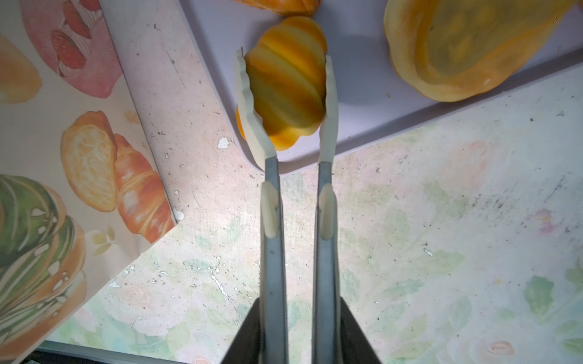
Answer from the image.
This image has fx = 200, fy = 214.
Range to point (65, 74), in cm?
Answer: Approx. 12.7 cm.
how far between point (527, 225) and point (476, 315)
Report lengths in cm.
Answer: Approx. 10.9 cm.
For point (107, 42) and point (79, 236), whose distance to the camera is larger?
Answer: Point (107, 42).
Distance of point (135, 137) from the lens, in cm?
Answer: Approx. 17.6 cm.
